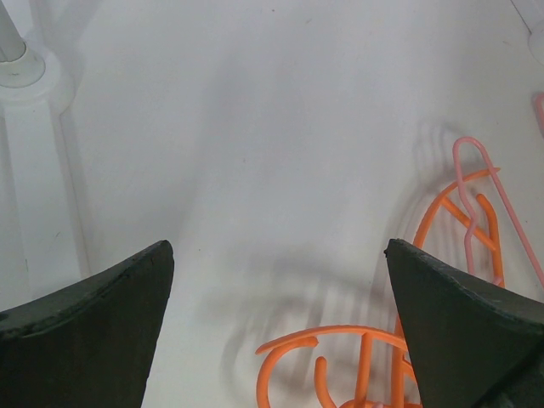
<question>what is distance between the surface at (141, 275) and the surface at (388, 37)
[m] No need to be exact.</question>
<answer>0.35 meters</answer>
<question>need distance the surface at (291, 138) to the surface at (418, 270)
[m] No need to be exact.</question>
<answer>0.20 meters</answer>
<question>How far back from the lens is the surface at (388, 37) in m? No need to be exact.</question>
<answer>0.36 meters</answer>
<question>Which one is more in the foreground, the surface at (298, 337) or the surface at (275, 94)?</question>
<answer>the surface at (298, 337)</answer>
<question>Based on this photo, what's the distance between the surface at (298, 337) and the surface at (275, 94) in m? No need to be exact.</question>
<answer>0.20 meters</answer>
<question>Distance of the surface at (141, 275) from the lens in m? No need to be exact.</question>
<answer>0.12 meters</answer>
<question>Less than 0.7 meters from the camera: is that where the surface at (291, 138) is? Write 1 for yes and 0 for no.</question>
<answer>1</answer>
